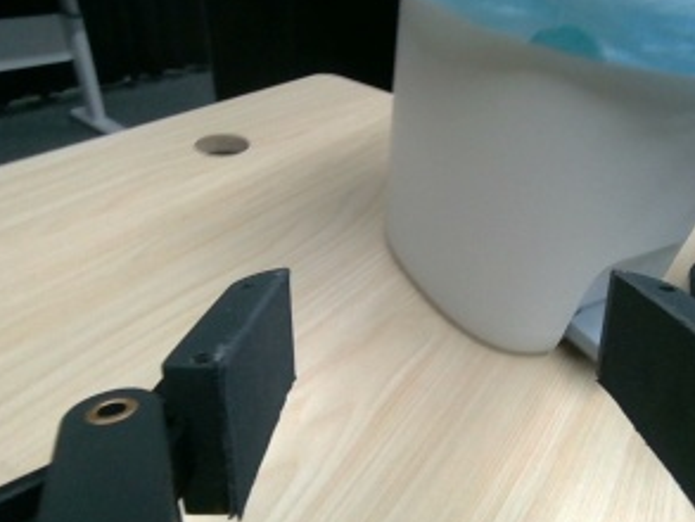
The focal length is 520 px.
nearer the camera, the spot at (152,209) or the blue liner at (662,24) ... The blue liner at (662,24).
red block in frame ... No.
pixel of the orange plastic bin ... Can't see any orange plastic bin.
